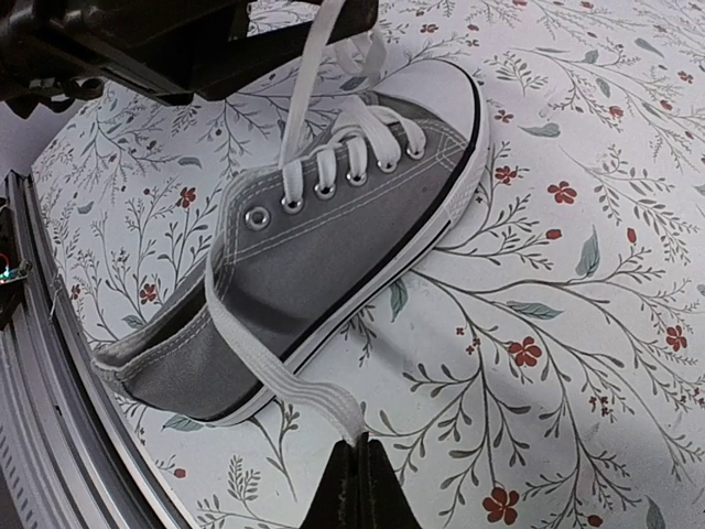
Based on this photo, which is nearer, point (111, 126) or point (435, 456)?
point (435, 456)

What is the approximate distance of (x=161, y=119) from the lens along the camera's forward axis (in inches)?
12.55

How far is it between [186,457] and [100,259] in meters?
0.178

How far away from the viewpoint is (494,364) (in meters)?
0.164

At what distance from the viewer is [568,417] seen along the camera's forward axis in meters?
0.144

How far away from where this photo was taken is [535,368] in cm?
15.8

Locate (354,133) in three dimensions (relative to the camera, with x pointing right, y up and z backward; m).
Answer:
(0.000, 0.059, -0.167)

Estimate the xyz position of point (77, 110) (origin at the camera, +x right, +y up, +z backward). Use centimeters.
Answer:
(-42.3, 23.2, -43.4)

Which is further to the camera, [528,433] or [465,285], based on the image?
[465,285]

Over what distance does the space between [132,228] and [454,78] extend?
0.255 m

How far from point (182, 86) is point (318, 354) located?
13.9 cm

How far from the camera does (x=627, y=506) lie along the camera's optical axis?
0.117 m

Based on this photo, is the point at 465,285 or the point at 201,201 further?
the point at 201,201

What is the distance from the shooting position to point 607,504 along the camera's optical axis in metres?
0.121

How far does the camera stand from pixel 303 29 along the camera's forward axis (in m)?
0.125

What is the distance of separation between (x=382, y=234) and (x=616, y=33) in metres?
0.306

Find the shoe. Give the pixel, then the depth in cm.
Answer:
(332, 231), 16.0 cm

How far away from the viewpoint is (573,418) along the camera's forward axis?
143mm
